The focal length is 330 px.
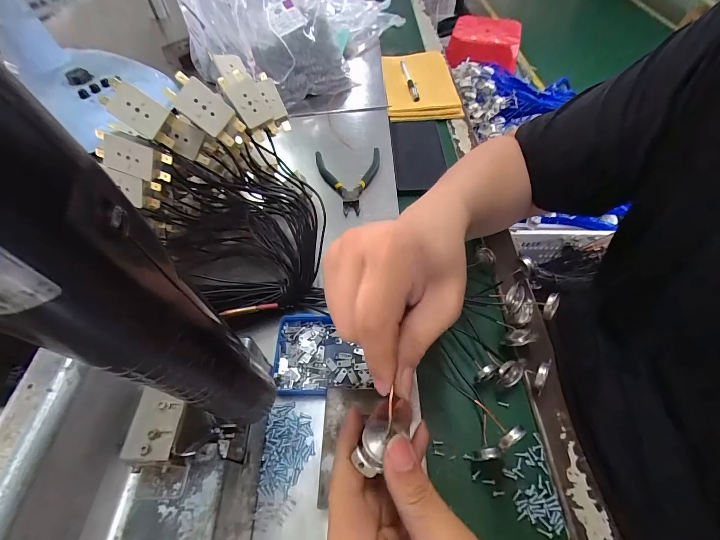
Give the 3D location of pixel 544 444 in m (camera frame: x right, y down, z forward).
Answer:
(0.156, 0.147, 0.278)

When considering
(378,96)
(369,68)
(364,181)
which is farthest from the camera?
(369,68)

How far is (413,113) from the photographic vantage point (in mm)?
572

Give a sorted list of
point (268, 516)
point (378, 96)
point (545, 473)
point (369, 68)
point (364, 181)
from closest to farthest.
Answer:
point (268, 516), point (545, 473), point (364, 181), point (378, 96), point (369, 68)

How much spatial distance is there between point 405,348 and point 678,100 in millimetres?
245

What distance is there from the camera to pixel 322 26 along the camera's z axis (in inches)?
22.33

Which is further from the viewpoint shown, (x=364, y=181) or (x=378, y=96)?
(x=378, y=96)

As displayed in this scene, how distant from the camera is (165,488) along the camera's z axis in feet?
0.59

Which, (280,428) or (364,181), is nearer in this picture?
(280,428)

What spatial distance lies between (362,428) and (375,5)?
905 millimetres

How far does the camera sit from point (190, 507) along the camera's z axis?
177 millimetres

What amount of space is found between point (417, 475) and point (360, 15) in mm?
855

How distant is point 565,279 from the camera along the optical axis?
2.673ft

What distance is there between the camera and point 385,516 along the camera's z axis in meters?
0.17

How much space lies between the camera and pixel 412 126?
561 millimetres

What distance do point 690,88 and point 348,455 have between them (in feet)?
1.01

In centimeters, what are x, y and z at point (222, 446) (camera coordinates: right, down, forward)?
(-8.1, 10.4, 19.5)

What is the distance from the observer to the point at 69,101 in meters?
0.48

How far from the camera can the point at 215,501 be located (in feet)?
0.59

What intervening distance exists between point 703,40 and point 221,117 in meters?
0.33

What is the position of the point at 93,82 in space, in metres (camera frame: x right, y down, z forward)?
(-0.404, -0.285, 0.500)

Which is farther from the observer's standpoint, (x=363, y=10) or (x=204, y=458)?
(x=363, y=10)

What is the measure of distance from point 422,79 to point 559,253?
2.345 ft
